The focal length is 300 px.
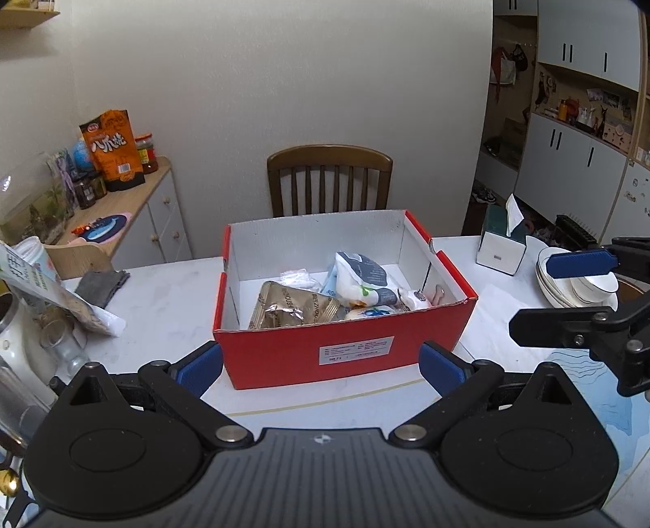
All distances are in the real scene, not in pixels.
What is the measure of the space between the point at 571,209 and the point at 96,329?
2.619m

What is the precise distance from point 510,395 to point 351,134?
1.117 m

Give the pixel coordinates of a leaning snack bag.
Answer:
(52, 293)

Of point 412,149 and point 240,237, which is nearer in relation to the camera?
point 240,237

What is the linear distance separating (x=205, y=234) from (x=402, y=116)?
36.06 inches

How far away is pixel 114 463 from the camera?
0.130 ft

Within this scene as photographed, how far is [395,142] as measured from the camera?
1110 millimetres

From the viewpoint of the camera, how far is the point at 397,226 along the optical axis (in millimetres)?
479

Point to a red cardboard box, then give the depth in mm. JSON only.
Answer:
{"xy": [345, 354], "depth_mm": 314}

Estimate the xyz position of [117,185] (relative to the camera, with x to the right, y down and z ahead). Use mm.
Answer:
(-651, -252, 771)

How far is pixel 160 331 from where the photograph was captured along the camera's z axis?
15.52 inches

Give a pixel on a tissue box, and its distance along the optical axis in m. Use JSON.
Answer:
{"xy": [502, 252], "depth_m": 0.495}

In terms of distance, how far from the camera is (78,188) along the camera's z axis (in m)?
0.660

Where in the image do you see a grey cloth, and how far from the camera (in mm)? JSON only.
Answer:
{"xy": [101, 284], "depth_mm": 455}

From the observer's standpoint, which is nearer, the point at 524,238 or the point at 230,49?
the point at 524,238

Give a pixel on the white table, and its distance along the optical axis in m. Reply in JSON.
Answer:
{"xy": [162, 309], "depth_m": 0.431}

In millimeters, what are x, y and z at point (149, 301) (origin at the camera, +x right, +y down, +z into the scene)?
(-291, 61, 443)

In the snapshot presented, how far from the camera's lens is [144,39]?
0.671 metres

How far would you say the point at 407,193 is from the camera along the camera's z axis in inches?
49.61

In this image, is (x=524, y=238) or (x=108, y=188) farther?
(x=108, y=188)

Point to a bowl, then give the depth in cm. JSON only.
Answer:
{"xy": [577, 284], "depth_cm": 39.2}

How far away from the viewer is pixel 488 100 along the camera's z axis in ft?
7.896

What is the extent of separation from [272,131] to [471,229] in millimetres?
1776
